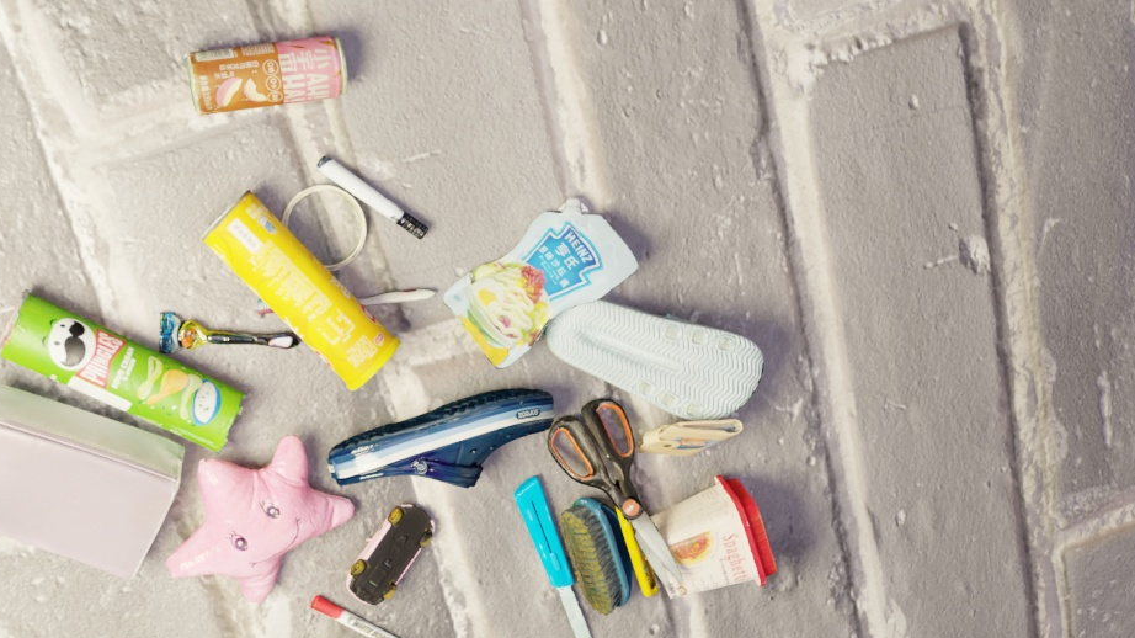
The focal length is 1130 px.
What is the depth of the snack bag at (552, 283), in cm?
119.8
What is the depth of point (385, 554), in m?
1.234
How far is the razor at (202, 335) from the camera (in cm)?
115.5
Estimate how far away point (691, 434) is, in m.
1.248
